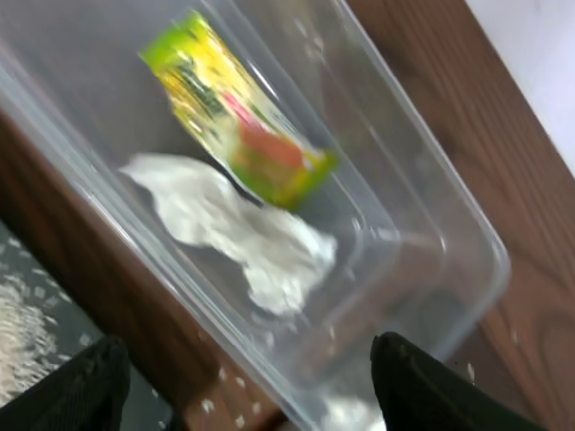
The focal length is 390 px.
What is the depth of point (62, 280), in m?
0.237
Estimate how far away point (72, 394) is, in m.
0.071
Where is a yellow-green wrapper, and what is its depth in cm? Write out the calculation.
Location: (232, 114)
Edges: (159, 35), (308, 193)
Apparent size = sqrt((308 - 159)**2 + (193 - 35)**2) = 217 px
Actual size ~ 12.8 cm
Depth = focal length * actual size / apparent size = 390 * 12.8 / 217 = 23.0 cm
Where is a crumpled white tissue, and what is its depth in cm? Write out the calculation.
Location: (238, 234)
Edges: (119, 170), (317, 283)
Apparent size = sqrt((317 - 119)**2 + (283 - 170)**2) = 228 px
Actual size ~ 14.2 cm
Depth = focal length * actual size / apparent size = 390 * 14.2 / 228 = 24.3 cm
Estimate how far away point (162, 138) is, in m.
0.244
